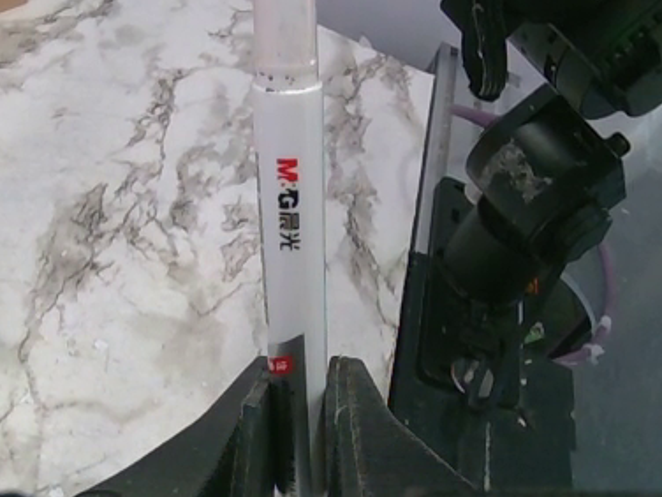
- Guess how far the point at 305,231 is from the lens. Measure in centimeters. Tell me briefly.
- Roughly 10.2 cm.
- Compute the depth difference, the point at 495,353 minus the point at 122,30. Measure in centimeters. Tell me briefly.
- Close to -9.5 cm.
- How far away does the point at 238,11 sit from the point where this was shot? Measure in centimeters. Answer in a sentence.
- It's roughly 62.2 cm from the lens.
